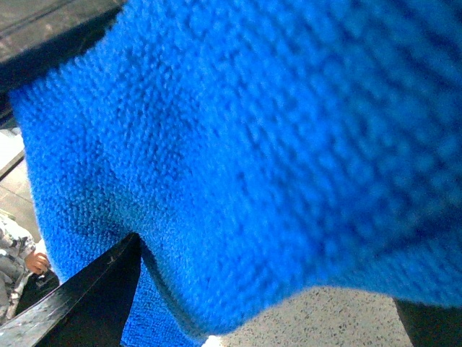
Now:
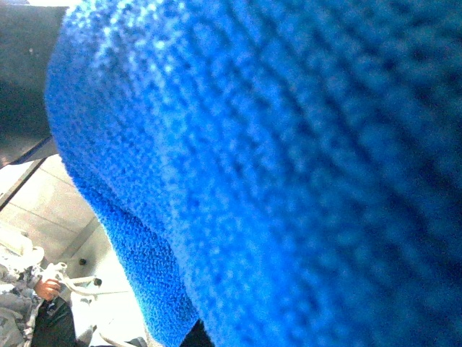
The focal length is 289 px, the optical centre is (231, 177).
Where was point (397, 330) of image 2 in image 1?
on the gripper
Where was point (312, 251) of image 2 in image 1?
on the gripper
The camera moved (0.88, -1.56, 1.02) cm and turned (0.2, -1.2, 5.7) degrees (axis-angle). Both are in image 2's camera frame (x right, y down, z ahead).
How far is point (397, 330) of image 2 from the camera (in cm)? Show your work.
In image 1: it moves with the camera, so can't triangulate
Depth by eye ≈ 3.5 cm
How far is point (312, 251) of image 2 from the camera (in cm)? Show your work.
In image 1: it moves with the camera, so can't triangulate
Depth by eye ≈ 4.1 cm
